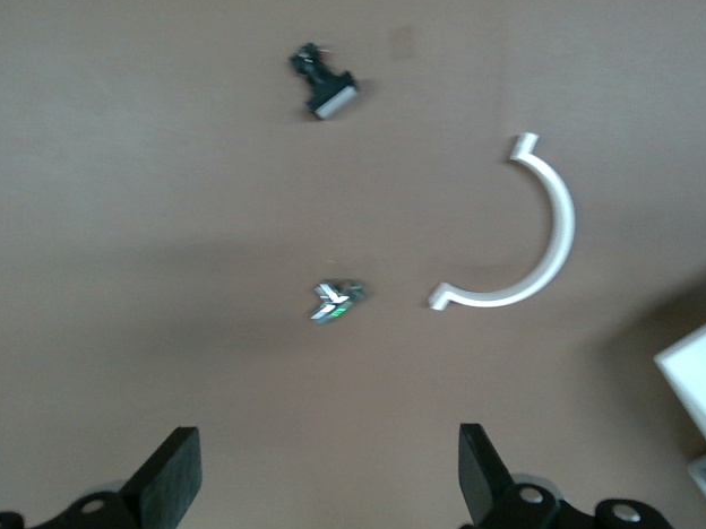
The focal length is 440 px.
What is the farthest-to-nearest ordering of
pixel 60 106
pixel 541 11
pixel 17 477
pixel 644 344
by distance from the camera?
pixel 17 477, pixel 644 344, pixel 60 106, pixel 541 11

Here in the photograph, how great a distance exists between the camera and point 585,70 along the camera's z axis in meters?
0.411

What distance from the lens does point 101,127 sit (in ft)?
1.448

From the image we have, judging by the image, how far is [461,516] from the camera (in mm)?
529

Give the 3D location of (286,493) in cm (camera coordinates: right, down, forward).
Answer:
(-8.1, 28.0, 53.1)

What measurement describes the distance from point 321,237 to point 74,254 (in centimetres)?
26.9

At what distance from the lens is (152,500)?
0.382ft

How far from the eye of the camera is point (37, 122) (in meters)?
0.443

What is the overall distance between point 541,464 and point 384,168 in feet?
1.275

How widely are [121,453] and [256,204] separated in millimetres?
351

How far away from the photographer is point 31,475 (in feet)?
1.770

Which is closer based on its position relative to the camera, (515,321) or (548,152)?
(548,152)

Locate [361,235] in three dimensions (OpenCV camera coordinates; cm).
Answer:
(0.9, -3.0, 45.5)

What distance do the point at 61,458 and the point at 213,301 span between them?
288mm

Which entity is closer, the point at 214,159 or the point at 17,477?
the point at 214,159

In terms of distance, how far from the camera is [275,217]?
1.491 feet

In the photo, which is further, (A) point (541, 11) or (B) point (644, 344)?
(B) point (644, 344)

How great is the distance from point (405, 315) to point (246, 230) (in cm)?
19.2

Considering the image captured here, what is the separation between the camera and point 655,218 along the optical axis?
43.8cm

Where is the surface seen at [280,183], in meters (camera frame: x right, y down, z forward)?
(-0.074, -0.082, 0.447)

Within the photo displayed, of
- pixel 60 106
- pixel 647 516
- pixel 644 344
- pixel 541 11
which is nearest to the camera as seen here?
pixel 647 516

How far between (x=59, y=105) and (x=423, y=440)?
1.726ft

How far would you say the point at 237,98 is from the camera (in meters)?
0.430
